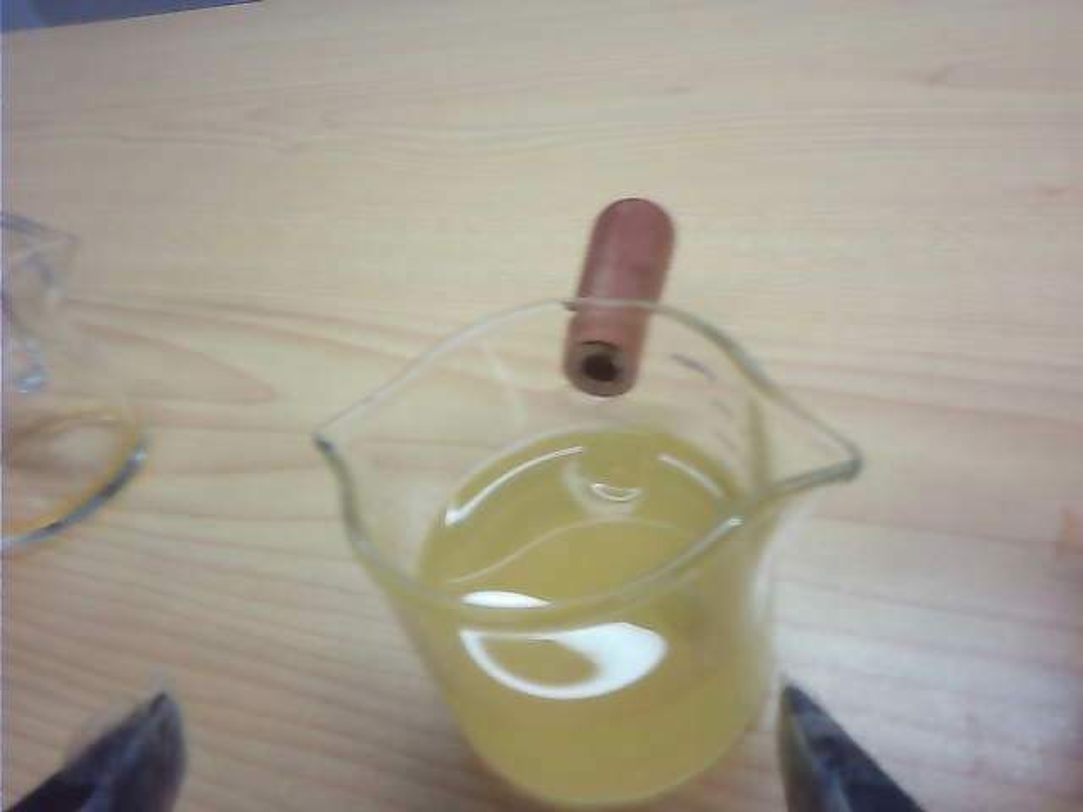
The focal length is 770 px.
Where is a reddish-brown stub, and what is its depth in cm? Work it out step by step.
Position in the image: (618, 290)
Edge pixels: (578, 285), (651, 306)
Size in pixels = √((651 − 578)² + (306 − 285)²) = 76 px
Physical size ≈ 1.5 cm
Distance from the camera = focal length × physical size ÷ size in pixels = 770 × 1.5 ÷ 76 = 15.2 cm
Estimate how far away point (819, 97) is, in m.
0.282
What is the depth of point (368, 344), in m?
0.224
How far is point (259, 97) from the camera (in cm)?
40.2
